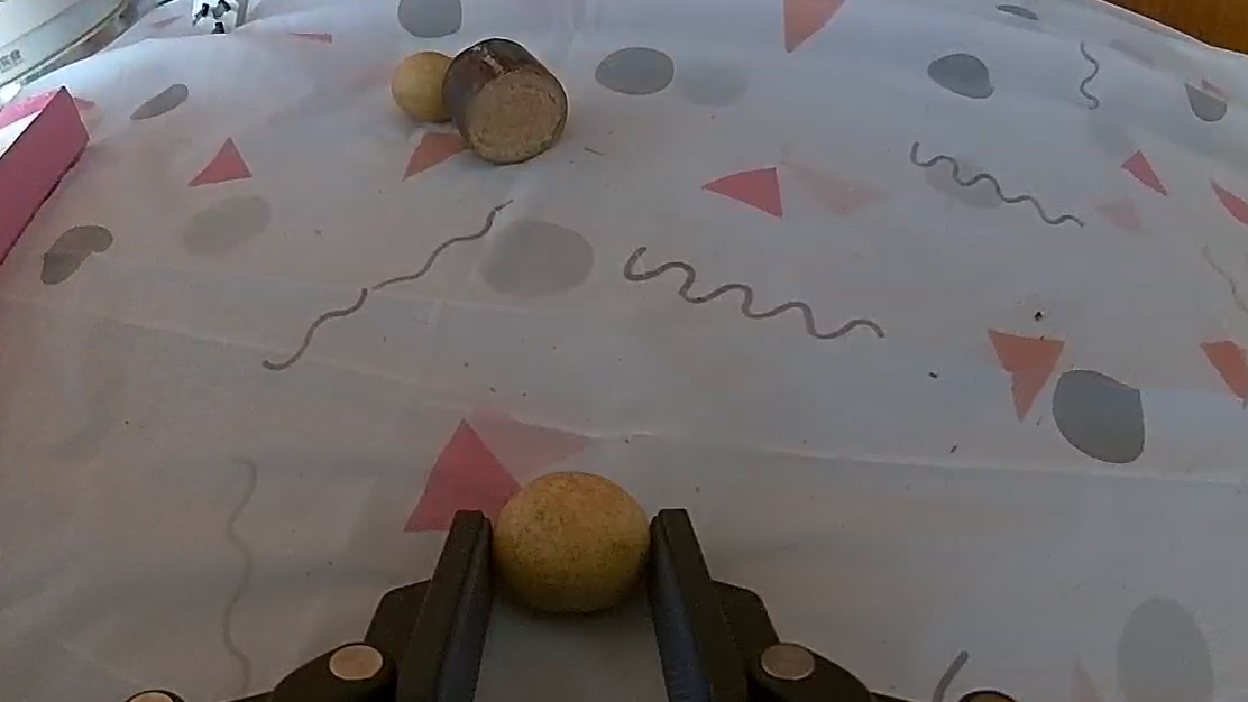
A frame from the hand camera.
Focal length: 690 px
- Would the round tan fruit go between two walls 0.04 metres apart? True or false?
- true
- What's the distance from my viewpoint to the round tan fruit?
- about 0.106 metres
- Tell me the distance from the camera to the dark cut cylinder.
- about 0.198 metres
